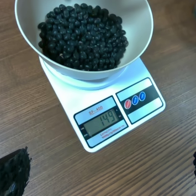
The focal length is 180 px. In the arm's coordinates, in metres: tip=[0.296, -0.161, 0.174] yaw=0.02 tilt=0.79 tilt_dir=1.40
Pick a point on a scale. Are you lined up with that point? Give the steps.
Scale: pixel (115, 110)
Spot straight below the gripper: (93, 157)
Gap right in the image ≈ 0.029 m
Gap up in the image ≈ 0.069 m
Image right, in the arm's axes = (cos(yaw), sin(yaw)) = (cos(0.02), sin(0.02)) = (1.000, 0.020)
Image up, in the arm's axes = (-sin(yaw), cos(yaw)) = (-0.020, 1.000)
Move = gap right * image right + gap up * image up = 0.029 * (1.000, 0.020) + 0.069 * (-0.020, 1.000) = (0.028, 0.070) m
Goal = tip + move = (0.296, -0.161) + (0.028, 0.070) = (0.324, -0.091) m
Length of the move = sqrt(0.028^2 + 0.070^2) = 0.075 m
Lined up (within 0.02 m)? 0.075 >= 0.02, so no
